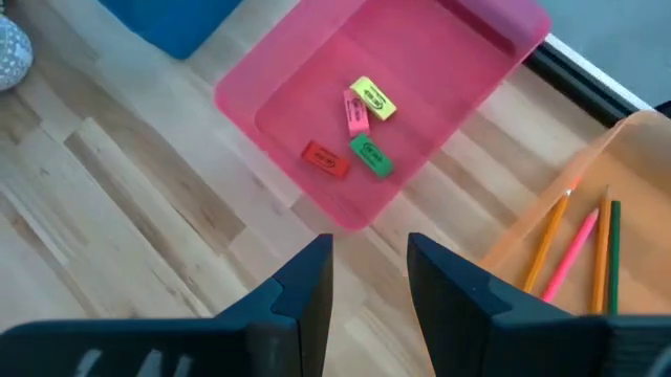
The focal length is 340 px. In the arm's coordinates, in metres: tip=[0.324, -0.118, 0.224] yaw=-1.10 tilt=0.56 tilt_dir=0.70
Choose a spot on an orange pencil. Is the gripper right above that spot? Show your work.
Orange pencil: at (604, 214)
Going straight down, the gripper lands at: (385, 251)
Offset right in the picture ≈ 0.204 m
Offset up in the picture ≈ 0.035 m
Picture right, in the arm's axes = (cos(yaw), sin(yaw)) = (cos(-1.10), sin(-1.10)) = (0.454, -0.891)
Picture up, in the arm's axes = (-sin(yaw), cos(yaw)) = (0.891, 0.454)
Move = offset right × picture right + offset up × picture up = 0.204 × (0.454, -0.891) + 0.035 × (0.891, 0.454) = (0.124, -0.166) m
New position = tip + move = (0.324, -0.118) + (0.124, -0.166) = (0.448, -0.284) m
Length of the move = √(0.124² + (-0.166)²) = 0.207 m
Lined up (within 0.02 m)? 0.207 ≥ 0.02, so no
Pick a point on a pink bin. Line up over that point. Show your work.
Pink bin: at (436, 48)
Going straight down, the gripper lands at: (385, 251)
Offset right in the picture ≈ 0.057 m
Offset up in the picture ≈ 0.211 m
Picture right, in the arm's axes = (cos(yaw), sin(yaw)) = (cos(-1.10), sin(-1.10)) = (0.454, -0.891)
Picture up, in the arm's axes = (-sin(yaw), cos(yaw)) = (0.891, 0.454)
Move = offset right × picture right + offset up × picture up = 0.057 × (0.454, -0.891) + 0.211 × (0.891, 0.454) = (0.214, 0.045) m
New position = tip + move = (0.324, -0.118) + (0.214, 0.045) = (0.538, -0.073) m
Length of the move = √(0.214² + 0.045²) = 0.219 m
Already lined up (within 0.02 m)? 0.219 ≥ 0.02, so no
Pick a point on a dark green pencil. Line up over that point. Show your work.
Dark green pencil: at (613, 244)
Going straight down, the gripper lands at: (385, 251)
Offset right in the picture ≈ 0.210 m
Offset up in the picture ≈ 0.007 m
Picture right, in the arm's axes = (cos(yaw), sin(yaw)) = (cos(-1.10), sin(-1.10)) = (0.454, -0.891)
Picture up, in the arm's axes = (-sin(yaw), cos(yaw)) = (0.891, 0.454)
Move = offset right × picture right + offset up × picture up = 0.210 × (0.454, -0.891) + 0.007 × (0.891, 0.454) = (0.102, -0.184) m
New position = tip + move = (0.324, -0.118) + (0.102, -0.184) = (0.426, -0.302) m
Length of the move = √(0.102² + (-0.184)²) = 0.210 m
Already lined up (within 0.02 m)? 0.210 ≥ 0.02, so no
